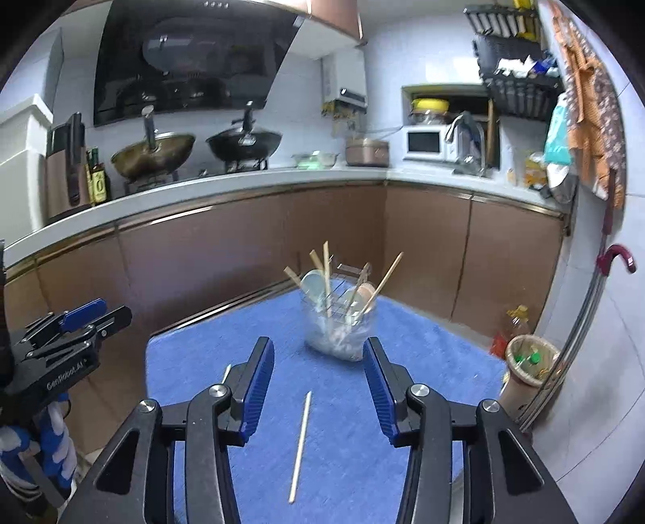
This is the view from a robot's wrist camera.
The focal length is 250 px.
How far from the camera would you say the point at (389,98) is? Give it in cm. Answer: In camera coordinates, the point at (389,98) has a depth of 142.9 centimeters.
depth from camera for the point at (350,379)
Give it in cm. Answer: The point at (350,379) has a depth from the camera of 41.6 centimeters.
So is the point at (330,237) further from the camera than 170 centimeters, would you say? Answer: No.
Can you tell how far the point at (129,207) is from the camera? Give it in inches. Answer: The range from the camera to the point at (129,207) is 17.7 inches.
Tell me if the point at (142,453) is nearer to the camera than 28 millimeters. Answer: No.
